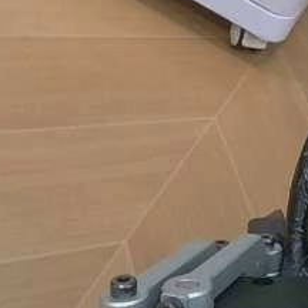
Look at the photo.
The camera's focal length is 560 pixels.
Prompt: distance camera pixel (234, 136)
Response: Measured from the camera, pixel (234, 136) is 65.6 cm away.

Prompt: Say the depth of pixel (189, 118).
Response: The z-distance from the camera to pixel (189, 118) is 65.7 cm.

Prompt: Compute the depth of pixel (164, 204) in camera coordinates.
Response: The picture puts pixel (164, 204) at a depth of 58.2 cm.

